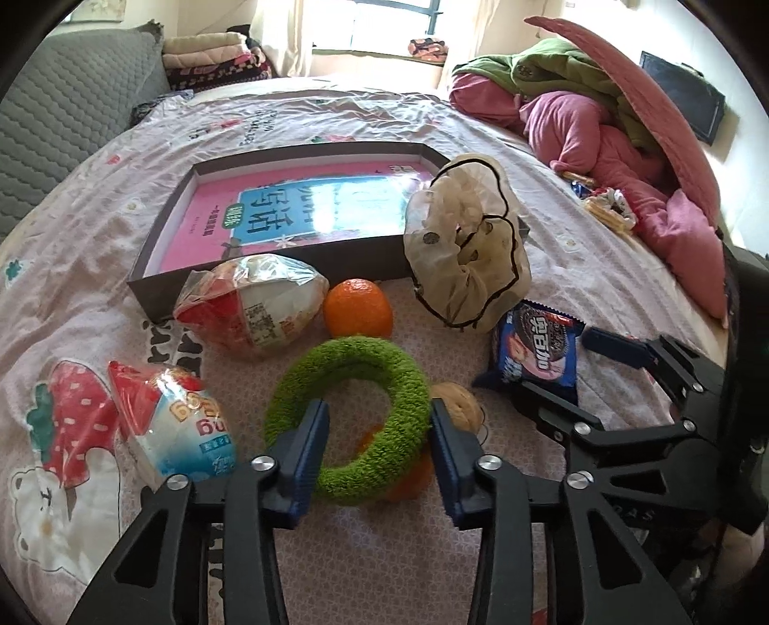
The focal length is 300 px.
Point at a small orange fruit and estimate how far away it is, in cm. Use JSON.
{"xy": [356, 306], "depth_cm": 14.7}
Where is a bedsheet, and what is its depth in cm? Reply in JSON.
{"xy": [375, 563], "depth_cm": 9.9}
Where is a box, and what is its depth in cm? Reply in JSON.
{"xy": [324, 205], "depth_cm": 25.7}
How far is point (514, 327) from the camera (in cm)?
15.9
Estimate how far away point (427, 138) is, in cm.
45.9
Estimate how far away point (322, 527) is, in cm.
10.8
